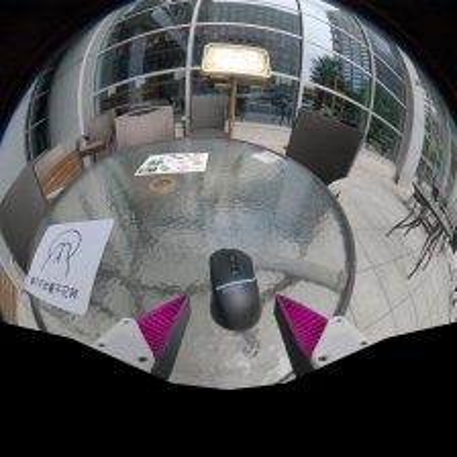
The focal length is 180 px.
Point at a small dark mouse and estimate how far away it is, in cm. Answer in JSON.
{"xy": [235, 300], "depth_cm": 18.3}
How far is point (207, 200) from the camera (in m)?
0.373
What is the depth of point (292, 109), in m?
2.345
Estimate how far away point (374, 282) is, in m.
1.036
